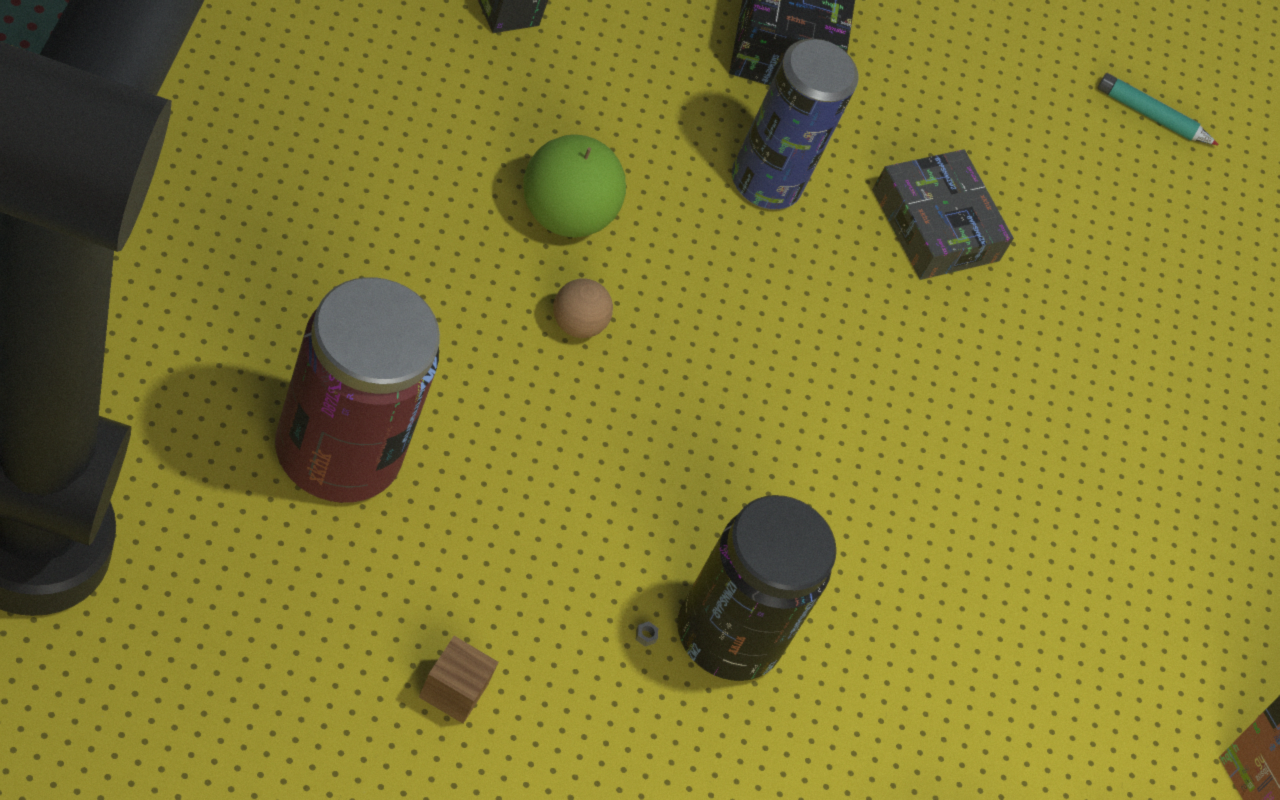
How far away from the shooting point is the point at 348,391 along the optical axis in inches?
67.69

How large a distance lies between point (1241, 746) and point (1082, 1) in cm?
64.4

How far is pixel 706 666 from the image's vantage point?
1.817 metres

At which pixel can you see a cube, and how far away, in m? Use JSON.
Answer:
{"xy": [458, 679], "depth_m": 1.744}

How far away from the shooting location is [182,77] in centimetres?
197.1

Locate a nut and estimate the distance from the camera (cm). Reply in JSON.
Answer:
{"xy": [646, 628], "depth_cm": 183.0}

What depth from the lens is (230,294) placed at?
6.193 feet

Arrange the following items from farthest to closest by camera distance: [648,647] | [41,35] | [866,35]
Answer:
1. [41,35]
2. [866,35]
3. [648,647]

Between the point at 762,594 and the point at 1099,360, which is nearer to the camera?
the point at 762,594

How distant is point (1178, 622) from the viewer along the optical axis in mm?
1940

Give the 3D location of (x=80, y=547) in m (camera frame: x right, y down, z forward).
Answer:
(-0.334, 0.088, 1.724)

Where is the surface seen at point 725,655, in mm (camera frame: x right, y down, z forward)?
(53, 159, 1798)

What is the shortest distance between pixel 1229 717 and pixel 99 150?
955mm

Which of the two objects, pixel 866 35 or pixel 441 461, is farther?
pixel 866 35

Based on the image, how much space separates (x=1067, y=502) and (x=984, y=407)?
0.088 m

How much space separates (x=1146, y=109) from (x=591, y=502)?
581mm

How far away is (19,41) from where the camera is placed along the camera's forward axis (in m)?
2.715

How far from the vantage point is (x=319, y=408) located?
1.743 m

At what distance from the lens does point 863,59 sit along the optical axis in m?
2.137
